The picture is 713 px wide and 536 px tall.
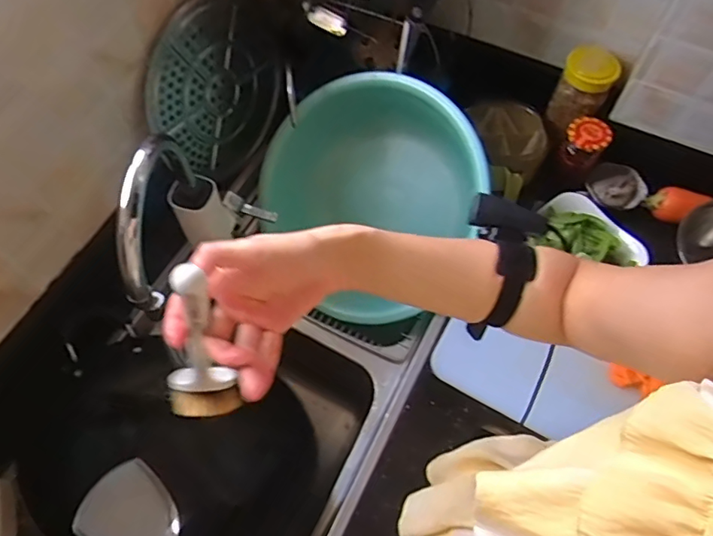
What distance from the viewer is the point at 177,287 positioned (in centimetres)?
34.1

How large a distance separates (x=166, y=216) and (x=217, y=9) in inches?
12.34

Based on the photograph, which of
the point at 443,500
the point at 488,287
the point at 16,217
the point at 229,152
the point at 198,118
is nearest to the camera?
the point at 488,287

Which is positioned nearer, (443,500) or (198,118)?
(443,500)

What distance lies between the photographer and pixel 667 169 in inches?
34.37

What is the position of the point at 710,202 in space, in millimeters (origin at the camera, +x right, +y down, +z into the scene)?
(546, -102, 824)

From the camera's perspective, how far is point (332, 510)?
0.746 meters

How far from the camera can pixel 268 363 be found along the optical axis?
1.352 ft

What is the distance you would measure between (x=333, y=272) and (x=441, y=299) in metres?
0.100

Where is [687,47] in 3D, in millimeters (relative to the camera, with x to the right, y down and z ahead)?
(443, -296, 716)

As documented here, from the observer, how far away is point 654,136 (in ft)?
2.744

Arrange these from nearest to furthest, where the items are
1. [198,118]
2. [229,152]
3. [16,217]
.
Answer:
[16,217]
[198,118]
[229,152]

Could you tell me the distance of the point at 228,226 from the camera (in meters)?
0.810

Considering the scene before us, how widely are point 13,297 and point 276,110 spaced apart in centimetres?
50.7

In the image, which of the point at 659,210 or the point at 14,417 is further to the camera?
the point at 659,210

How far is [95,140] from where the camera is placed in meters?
0.675

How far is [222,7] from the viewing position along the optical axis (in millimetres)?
785

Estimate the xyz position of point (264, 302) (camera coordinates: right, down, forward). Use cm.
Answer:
(-7.4, 2.7, 42.8)

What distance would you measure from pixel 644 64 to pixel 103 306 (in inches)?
33.22

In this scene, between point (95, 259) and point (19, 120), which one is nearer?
point (19, 120)

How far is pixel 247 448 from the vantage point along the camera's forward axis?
80.1cm

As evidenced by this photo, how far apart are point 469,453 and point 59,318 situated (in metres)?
0.560

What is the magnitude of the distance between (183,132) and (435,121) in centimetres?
38.2
